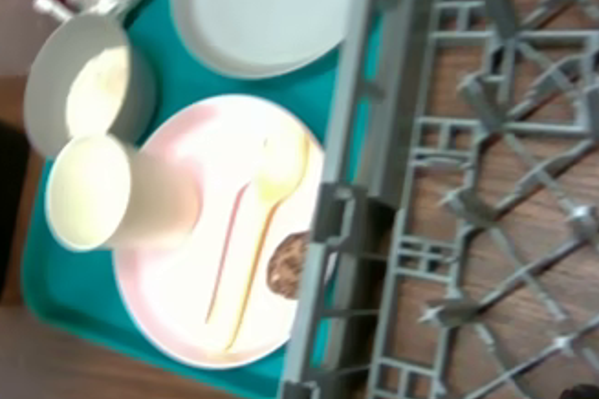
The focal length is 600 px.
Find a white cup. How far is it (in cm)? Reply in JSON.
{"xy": [123, 200], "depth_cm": 36.9}
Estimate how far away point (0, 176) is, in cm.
53.8
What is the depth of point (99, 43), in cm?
49.6
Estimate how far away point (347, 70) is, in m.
0.29
